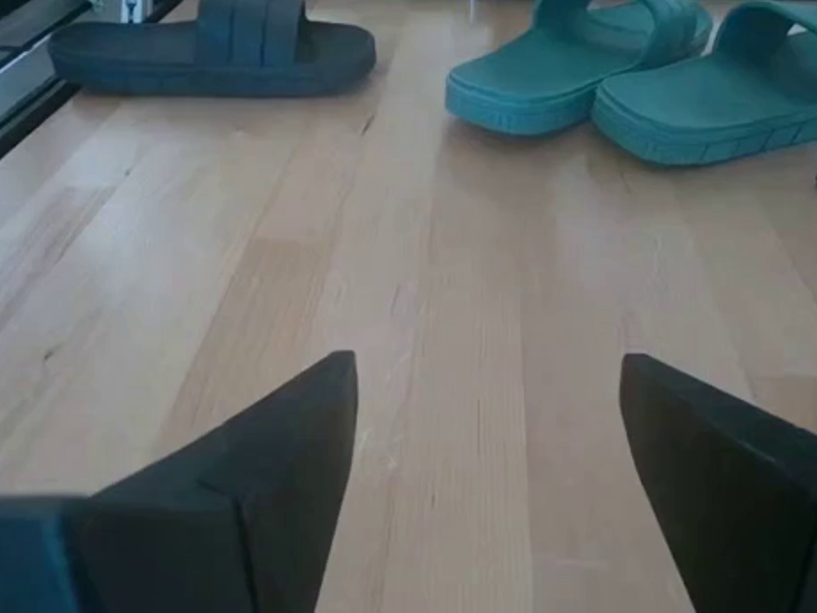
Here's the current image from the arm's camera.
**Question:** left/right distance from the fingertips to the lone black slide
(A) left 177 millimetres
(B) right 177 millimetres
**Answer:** A

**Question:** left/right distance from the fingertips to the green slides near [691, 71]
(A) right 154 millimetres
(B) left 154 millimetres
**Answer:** A

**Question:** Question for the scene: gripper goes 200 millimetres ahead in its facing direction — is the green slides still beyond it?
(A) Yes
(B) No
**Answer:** A

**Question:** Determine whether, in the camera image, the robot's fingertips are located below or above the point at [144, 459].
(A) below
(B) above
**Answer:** B

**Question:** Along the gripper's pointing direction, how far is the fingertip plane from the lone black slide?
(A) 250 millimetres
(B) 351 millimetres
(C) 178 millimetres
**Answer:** B

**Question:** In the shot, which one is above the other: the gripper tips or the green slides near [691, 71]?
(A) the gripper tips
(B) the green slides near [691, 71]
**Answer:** B

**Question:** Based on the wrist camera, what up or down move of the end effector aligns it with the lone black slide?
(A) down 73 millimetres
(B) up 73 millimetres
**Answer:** B

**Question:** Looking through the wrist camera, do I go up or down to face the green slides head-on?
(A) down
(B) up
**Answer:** B

